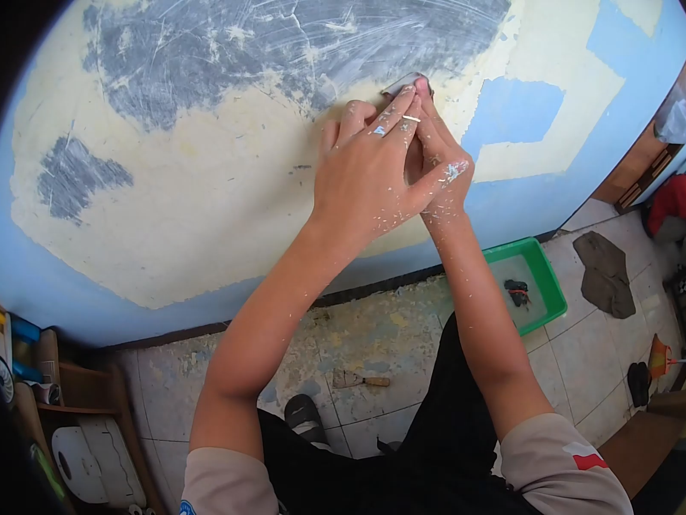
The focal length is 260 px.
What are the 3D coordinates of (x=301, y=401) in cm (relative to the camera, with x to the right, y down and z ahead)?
(-14.4, 43.9, 72.5)

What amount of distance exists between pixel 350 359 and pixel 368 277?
0.877 ft

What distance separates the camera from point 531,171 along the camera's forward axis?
1.417 feet

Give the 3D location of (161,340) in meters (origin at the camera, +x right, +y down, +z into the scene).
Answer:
(-0.724, 0.313, 0.813)

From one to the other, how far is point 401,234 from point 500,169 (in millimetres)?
269

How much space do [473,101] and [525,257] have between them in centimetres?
82.8

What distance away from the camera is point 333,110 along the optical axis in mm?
259

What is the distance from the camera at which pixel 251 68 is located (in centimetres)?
19.4

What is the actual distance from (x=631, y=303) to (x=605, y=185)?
0.737m

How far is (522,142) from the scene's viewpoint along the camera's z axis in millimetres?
351

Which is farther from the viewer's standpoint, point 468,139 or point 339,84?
point 468,139

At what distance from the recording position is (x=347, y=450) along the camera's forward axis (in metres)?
0.652

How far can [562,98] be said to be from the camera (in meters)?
0.256

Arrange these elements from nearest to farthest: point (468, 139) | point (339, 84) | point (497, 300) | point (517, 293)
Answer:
point (339, 84), point (497, 300), point (468, 139), point (517, 293)

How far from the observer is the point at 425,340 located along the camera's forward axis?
79.4 centimetres

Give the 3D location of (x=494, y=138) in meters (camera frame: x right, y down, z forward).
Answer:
(0.237, -0.196, 0.342)

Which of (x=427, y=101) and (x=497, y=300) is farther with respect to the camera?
(x=497, y=300)

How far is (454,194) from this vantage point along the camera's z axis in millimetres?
284

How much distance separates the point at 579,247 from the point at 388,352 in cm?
109.5

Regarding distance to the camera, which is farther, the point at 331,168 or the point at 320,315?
the point at 320,315

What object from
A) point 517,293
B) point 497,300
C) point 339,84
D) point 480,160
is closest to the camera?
point 339,84

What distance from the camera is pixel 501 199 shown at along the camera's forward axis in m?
0.515

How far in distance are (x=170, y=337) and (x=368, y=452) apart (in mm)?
795
